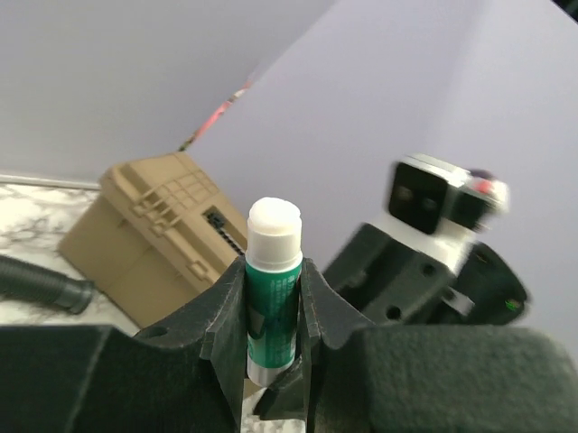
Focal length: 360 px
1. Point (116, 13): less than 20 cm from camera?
no
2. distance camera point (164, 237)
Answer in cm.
It's roughly 52.1 cm from the lens.
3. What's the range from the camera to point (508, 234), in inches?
The depth is 28.4 in.
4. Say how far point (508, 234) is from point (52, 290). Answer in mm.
814 mm
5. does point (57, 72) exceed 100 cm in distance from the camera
no
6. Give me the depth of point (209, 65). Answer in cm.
It's about 73.2 cm away.
